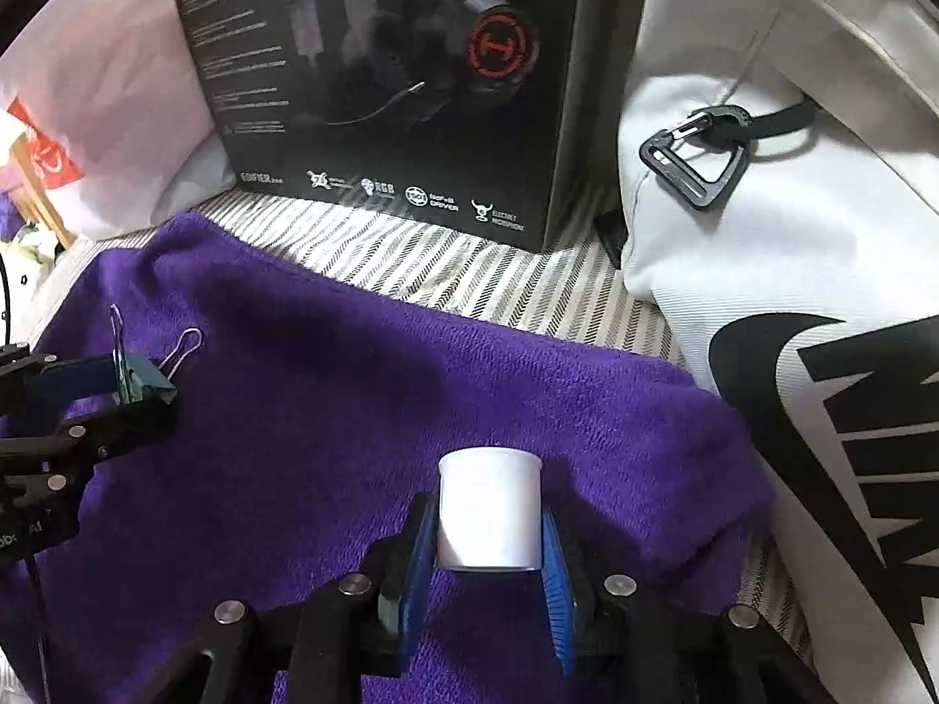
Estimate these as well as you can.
<question>Which way along the image's horizontal axis does the small white cup need to go to meet the purple cloth at column 323, row 397? Reply with left or right.</question>
<answer>Left</answer>
<question>In screen terms, is the purple cloth at column 323, row 397 up or down from the black headset box at column 420, row 81?</question>
<answer>Down</answer>
<question>Work out the camera-relative left/right, up/down and forward/back move that takes the small white cup at column 491, row 488 to the spot where the black headset box at column 420, row 81 is.</question>
<answer>Left by 27 millimeters, up by 148 millimeters, forward by 23 millimeters</answer>
